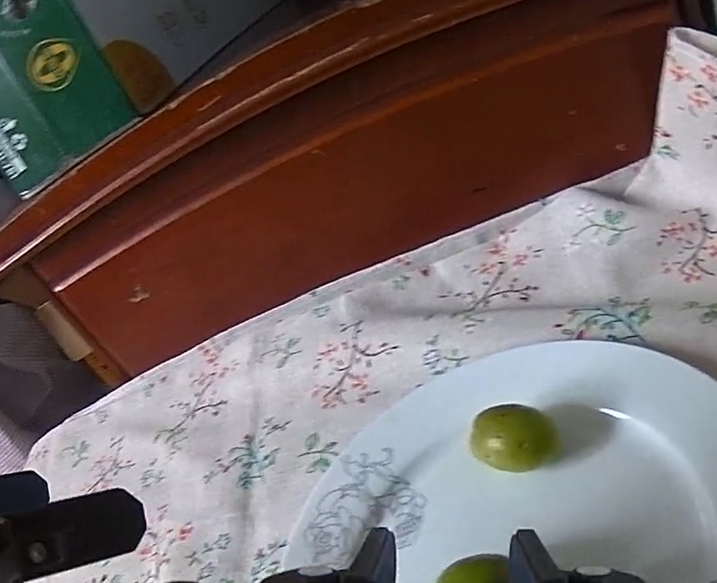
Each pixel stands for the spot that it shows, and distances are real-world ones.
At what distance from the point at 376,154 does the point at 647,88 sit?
158 mm

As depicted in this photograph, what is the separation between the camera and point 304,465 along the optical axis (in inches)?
12.40

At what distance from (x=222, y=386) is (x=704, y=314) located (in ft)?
0.955

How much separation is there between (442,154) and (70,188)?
8.64 inches

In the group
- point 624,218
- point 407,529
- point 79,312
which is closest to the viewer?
point 407,529

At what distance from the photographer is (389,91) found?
0.326 m

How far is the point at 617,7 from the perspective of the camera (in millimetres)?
289

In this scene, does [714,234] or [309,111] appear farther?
[309,111]

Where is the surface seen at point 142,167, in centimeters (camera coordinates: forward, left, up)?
(33.7, 12.3, 7.3)

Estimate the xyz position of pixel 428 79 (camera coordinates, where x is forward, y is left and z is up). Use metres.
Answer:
(0.321, -0.034, 0.114)

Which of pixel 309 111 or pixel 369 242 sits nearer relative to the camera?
pixel 309 111

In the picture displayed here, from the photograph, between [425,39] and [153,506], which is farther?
[153,506]

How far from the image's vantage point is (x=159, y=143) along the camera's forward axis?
0.330 meters

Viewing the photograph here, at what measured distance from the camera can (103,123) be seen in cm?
32.7

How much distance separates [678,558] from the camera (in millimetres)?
180

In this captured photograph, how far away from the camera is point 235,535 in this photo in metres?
0.302

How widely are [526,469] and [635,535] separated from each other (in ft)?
0.174

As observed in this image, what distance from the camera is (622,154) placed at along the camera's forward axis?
0.339 m

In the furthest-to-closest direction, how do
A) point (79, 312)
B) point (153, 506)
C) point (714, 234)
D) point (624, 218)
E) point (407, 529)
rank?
1. point (79, 312)
2. point (153, 506)
3. point (624, 218)
4. point (714, 234)
5. point (407, 529)

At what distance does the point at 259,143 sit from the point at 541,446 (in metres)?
0.225

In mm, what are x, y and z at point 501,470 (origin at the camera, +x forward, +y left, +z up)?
(242, -58, -72)

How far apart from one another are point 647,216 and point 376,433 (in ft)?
0.611

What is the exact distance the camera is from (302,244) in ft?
1.277
